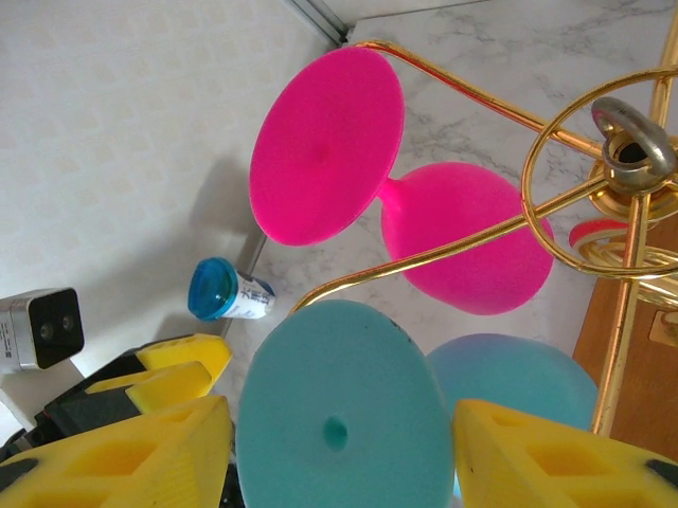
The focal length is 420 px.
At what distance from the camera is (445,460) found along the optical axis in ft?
0.305

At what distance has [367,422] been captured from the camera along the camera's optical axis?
0.108 m

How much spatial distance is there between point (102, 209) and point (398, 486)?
63.9 centimetres

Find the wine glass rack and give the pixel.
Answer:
(627,159)

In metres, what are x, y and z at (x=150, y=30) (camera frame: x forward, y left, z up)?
(0.587, 0.267, 0.324)

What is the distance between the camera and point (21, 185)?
0.534 metres

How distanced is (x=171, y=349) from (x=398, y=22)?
0.614 m

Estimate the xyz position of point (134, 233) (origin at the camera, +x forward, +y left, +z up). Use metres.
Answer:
(0.651, 0.321, 0.038)

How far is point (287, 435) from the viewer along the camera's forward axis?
122 mm

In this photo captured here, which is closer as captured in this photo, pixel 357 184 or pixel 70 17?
pixel 357 184

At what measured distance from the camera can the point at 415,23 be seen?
631 millimetres

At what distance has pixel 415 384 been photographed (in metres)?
0.102

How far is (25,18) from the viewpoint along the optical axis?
0.494m

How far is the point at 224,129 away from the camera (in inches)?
27.75

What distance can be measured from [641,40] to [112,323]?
2.572ft

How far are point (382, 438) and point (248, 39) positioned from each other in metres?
0.732

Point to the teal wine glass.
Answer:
(331,392)

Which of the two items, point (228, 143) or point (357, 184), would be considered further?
point (228, 143)

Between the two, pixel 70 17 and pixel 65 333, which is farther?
pixel 70 17
